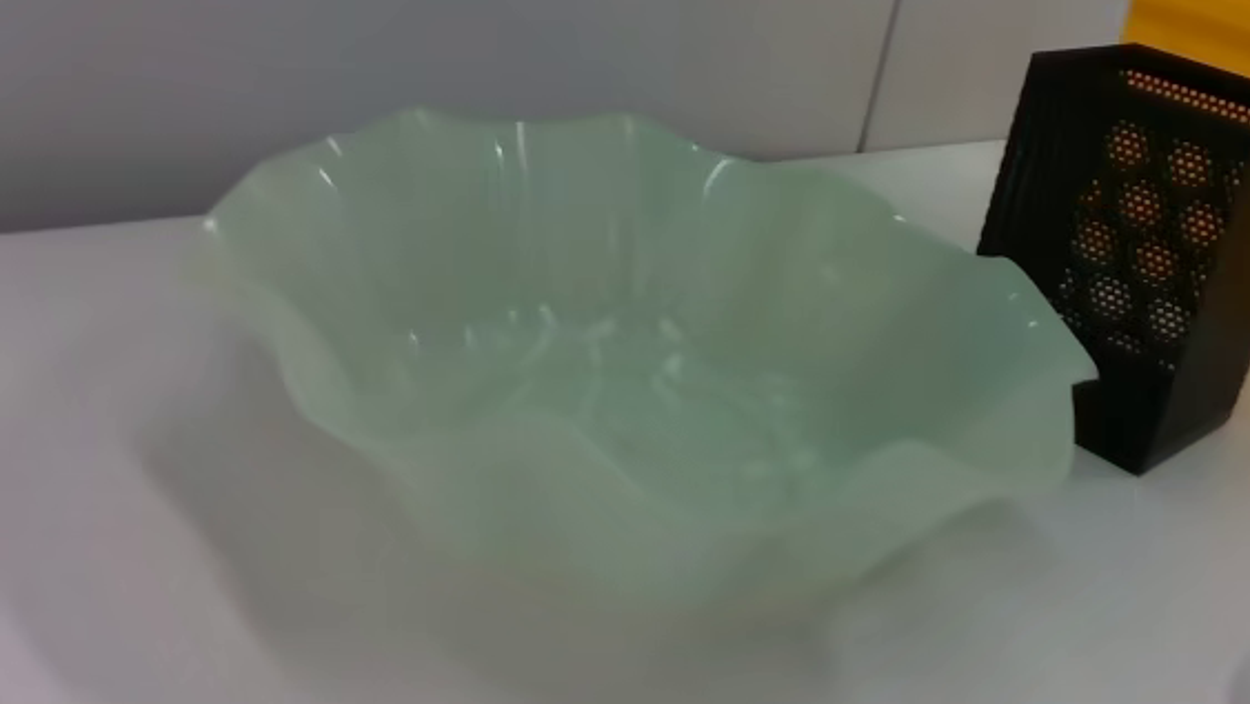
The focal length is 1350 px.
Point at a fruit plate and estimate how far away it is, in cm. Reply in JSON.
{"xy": [647, 398], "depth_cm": 38.5}
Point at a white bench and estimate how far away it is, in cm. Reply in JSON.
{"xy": [89, 352], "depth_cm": 35.6}
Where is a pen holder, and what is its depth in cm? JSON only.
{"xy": [1160, 252], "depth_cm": 38.9}
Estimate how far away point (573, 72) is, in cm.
53.1
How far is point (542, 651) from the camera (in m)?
0.282
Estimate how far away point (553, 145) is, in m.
0.413
